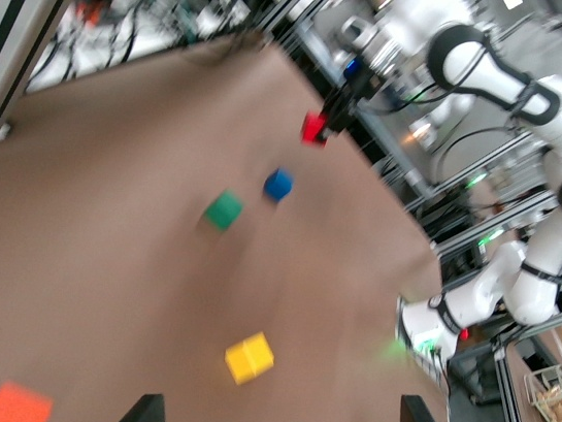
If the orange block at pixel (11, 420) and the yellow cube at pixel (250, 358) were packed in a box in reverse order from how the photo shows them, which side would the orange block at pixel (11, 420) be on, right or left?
Right.

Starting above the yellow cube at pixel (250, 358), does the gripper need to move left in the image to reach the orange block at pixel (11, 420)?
Yes.

